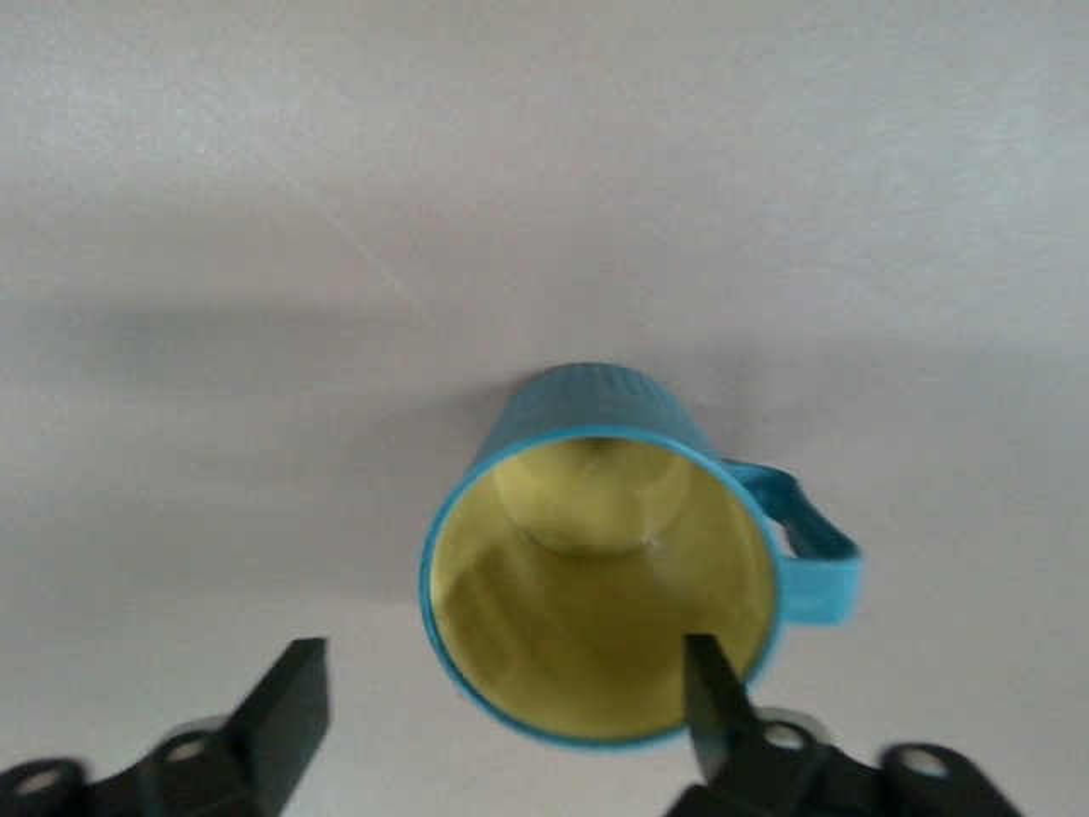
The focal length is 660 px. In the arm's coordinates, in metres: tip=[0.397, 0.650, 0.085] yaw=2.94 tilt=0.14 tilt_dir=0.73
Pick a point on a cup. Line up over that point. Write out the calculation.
Cup: pixel (596, 537)
Going straight down, the gripper lands at: (533, 532)
Gap right in the picture: about 0.023 m
Gap up in the picture: about -0.002 m
Picture right, in the arm's axes = (cos(yaw), sin(yaw)) = (cos(2.94), sin(2.94)) = (-0.980, 0.200)
Picture up, in the arm's axes = (-sin(yaw), cos(yaw)) = (-0.200, -0.980)
Move = gap right * picture right + gap up * picture up = 0.023 * (-0.980, 0.200) + (-0.002) * (-0.200, -0.980) = (-0.022, 0.007) m
Goal = tip + move = (0.397, 0.650) + (-0.022, 0.007) = (0.375, 0.657) m
Distance to move = sqrt((-0.022)^2 + 0.007^2) = 0.023 m
Lined up before the move (within 0.02 m)? 0.023 >= 0.02, so no
